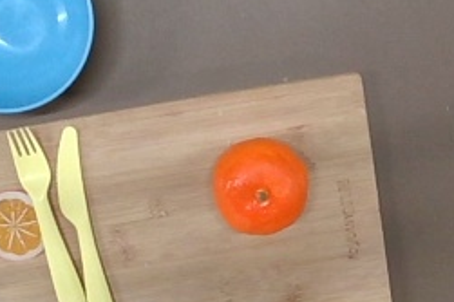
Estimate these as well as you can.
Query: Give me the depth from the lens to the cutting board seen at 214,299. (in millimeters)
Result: Approx. 583 millimeters
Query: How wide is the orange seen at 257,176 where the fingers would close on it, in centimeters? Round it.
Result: Approx. 7 centimeters
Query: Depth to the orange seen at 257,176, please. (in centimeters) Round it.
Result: Approx. 51 centimeters
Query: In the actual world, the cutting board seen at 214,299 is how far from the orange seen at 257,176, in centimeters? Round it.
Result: Approx. 13 centimeters
